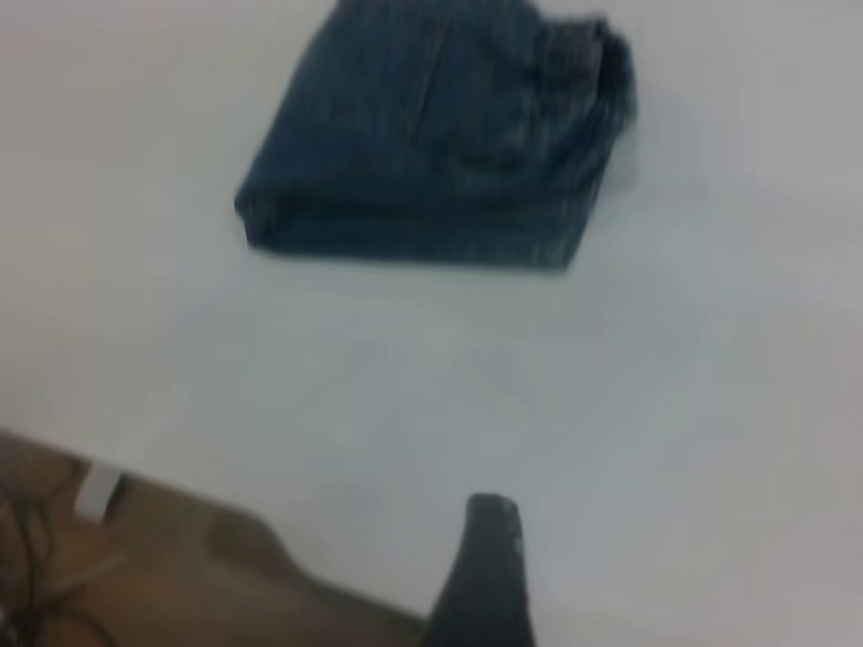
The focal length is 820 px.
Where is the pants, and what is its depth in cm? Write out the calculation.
Position in the image: (432, 135)
Edge pixels: (274, 120), (620, 140)
Apparent span = √((620 − 274)² + (140 − 120)²) = 347 px
Real span ≈ 26.4 cm
Distance from the camera = focal length × real span / apparent span = 820 × 26.4 / 347 = 62.4 cm
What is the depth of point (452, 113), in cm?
60.4
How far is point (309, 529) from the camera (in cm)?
51.6
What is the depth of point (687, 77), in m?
0.609
